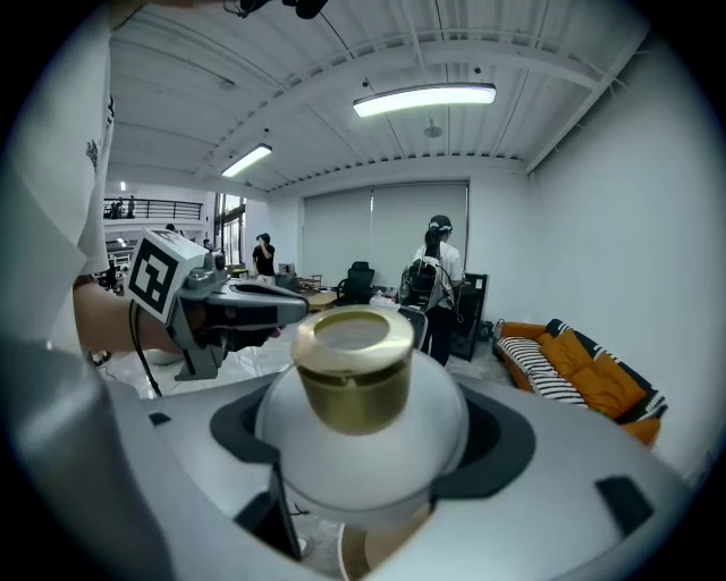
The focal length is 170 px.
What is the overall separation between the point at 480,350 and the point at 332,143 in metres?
3.844

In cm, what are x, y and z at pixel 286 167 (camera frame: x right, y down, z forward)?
(-158.1, -245.7, 282.3)

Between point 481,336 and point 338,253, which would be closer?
point 481,336

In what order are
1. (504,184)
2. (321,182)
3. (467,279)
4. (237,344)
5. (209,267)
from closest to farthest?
(209,267)
(237,344)
(467,279)
(504,184)
(321,182)

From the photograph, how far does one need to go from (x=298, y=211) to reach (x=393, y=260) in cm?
264.0

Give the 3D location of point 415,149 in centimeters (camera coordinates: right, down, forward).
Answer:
(81.4, -228.1, 225.6)

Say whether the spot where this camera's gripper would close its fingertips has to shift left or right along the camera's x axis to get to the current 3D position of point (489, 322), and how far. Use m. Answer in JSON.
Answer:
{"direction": "right", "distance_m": 2.017}

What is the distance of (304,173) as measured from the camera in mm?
3169

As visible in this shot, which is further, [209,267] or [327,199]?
[327,199]

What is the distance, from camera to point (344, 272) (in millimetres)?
3735

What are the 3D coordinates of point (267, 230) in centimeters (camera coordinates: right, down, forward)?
(-280.1, -168.6, 435.6)

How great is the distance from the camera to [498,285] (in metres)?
2.393

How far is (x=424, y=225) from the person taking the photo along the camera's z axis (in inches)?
116.03

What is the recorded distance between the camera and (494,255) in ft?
7.800

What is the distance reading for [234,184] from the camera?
3.118m

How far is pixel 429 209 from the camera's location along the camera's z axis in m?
2.865

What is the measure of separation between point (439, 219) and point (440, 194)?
202.1cm

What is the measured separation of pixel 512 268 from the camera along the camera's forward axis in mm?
2249

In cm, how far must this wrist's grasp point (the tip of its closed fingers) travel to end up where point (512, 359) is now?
205.9

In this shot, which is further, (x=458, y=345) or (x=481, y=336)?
(x=481, y=336)

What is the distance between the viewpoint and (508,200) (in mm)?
2112

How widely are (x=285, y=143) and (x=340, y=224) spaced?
1.906m

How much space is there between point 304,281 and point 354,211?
1.989m

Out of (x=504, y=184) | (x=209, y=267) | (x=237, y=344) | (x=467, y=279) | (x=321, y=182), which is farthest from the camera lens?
(x=321, y=182)

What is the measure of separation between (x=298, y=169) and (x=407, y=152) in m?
2.185

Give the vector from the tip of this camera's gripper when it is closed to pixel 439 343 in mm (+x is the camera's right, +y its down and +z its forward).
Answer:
(652, 411, 1281)

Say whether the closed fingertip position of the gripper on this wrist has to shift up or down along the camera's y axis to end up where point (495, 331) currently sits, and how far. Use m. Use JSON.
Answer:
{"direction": "down", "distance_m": 0.524}
